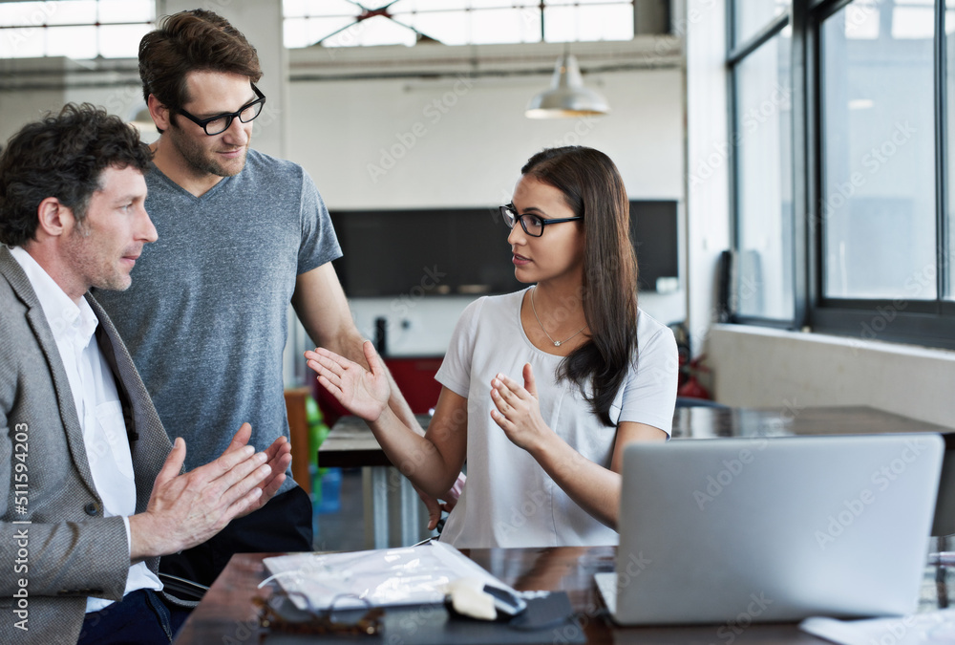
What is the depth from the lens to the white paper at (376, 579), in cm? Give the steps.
Edges: (264, 561), (518, 593)
Physical span across the line of sight: about 35.9 cm
Span in pixels = sqrt((518 - 264)^2 + (593 - 561)^2) = 256 px
Focal length: about 810 px
Depth = focal length * physical span / span in pixels = 810 * 35.9 / 256 = 113.6 cm
